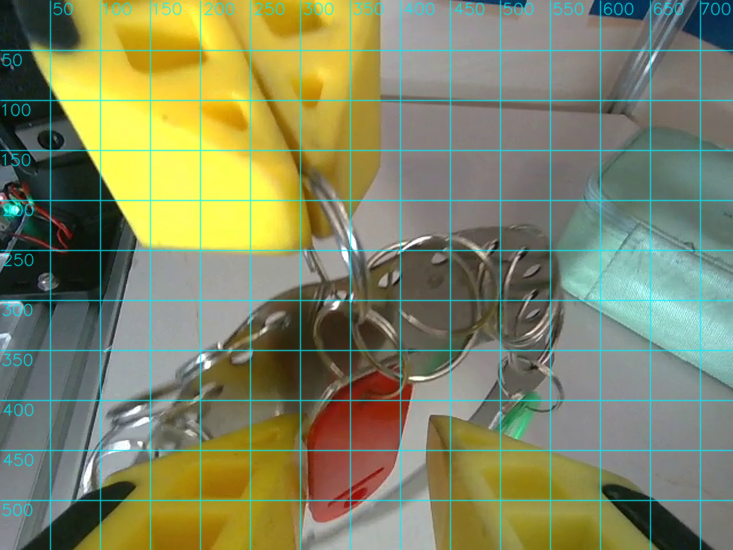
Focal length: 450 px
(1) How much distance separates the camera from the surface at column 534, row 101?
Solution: 752 mm
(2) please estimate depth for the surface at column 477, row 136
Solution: 605 mm
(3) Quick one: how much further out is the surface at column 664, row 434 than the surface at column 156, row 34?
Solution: 243 mm
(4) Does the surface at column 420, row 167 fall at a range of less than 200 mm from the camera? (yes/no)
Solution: no
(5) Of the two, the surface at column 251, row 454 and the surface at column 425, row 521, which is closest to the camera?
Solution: the surface at column 251, row 454
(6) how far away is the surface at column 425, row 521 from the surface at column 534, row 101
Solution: 709 mm
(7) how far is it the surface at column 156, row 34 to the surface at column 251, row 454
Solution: 65 mm
